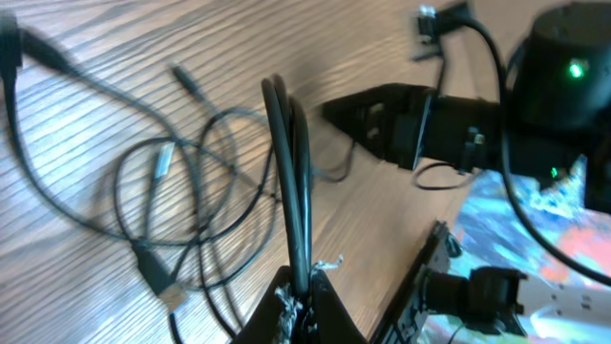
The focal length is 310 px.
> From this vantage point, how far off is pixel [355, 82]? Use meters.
Approx. 0.451 meters
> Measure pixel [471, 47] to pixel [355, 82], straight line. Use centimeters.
Approx. 52.7 centimeters
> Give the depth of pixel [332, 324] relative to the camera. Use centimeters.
Approx. 6.0 centimeters
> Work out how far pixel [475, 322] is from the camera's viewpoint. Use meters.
Approx. 0.421 meters
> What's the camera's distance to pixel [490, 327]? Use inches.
Approx. 16.1 inches
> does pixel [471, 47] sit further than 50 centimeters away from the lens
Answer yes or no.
Yes
